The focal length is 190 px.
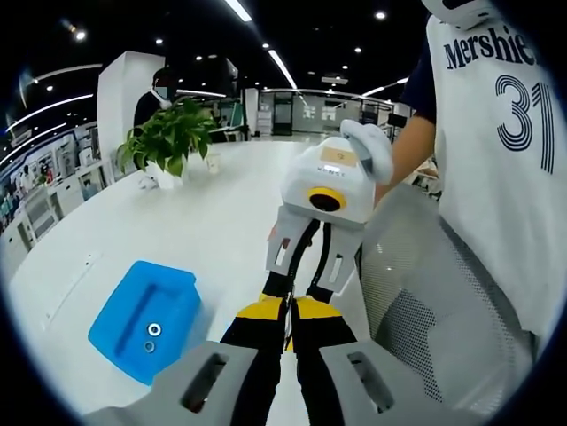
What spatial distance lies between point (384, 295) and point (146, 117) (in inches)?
65.65

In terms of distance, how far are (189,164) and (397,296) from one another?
3.628 feet

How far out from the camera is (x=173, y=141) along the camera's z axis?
17.39 inches

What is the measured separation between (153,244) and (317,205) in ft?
1.27

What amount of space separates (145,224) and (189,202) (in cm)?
15.6

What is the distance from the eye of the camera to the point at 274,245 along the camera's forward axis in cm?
17.2

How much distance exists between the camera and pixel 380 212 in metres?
0.34

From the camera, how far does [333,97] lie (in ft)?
16.87

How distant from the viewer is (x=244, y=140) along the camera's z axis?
186.0 centimetres

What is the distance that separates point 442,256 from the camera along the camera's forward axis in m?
0.19

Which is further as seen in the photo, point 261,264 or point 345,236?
point 261,264

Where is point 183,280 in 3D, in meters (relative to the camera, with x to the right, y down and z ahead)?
(-0.145, 0.094, 0.223)

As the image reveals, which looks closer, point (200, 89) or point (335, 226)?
point (335, 226)

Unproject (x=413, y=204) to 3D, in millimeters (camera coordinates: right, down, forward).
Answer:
(216, -16, 267)

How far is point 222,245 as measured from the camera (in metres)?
0.36

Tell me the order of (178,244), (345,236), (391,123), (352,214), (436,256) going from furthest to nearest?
(391,123) → (178,244) → (436,256) → (345,236) → (352,214)

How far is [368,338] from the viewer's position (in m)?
0.19
